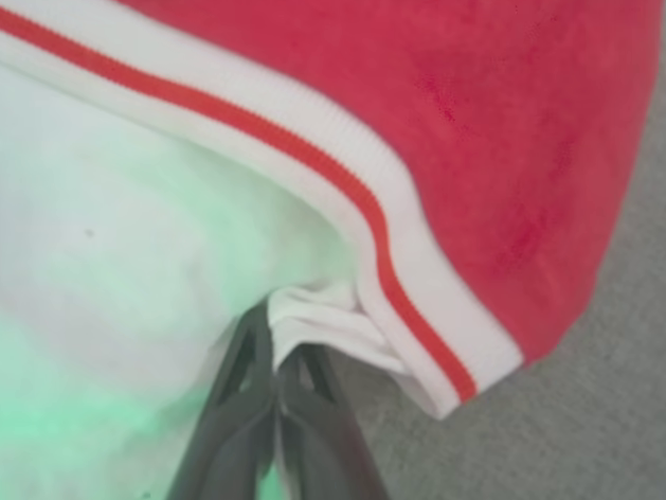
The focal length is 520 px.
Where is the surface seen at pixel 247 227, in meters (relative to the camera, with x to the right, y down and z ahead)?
(-0.017, -0.004, 0.100)

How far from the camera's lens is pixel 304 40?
10.1cm

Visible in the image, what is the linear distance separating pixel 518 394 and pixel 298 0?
9.2 centimetres

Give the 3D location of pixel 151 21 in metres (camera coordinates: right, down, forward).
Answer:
(-0.035, -0.044, 0.097)

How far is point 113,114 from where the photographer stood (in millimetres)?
98

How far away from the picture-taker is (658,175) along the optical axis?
12.9 centimetres

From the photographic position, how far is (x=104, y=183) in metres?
0.10

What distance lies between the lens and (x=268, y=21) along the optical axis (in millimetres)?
100

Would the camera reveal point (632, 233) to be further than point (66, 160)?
Yes

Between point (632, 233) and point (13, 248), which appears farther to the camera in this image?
point (632, 233)

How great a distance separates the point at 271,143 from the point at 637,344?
0.09m

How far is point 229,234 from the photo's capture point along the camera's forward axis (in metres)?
0.10

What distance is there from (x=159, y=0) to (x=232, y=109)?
0.03 m

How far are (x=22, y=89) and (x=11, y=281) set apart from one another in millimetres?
37

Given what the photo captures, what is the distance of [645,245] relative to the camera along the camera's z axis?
0.13 m

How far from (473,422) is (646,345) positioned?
0.05 m

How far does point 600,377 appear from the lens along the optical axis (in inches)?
4.72

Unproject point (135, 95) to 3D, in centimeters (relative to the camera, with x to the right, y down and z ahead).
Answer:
(-3.8, -3.0, 9.7)

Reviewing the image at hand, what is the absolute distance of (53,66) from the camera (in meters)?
0.09
